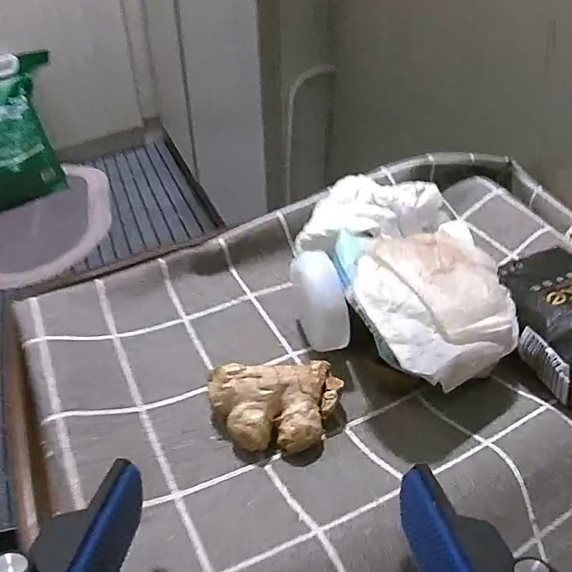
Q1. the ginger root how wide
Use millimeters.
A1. It's about 30 millimetres across.

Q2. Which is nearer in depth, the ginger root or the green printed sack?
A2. The ginger root.

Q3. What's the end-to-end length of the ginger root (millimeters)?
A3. Roughly 43 millimetres at its longest.

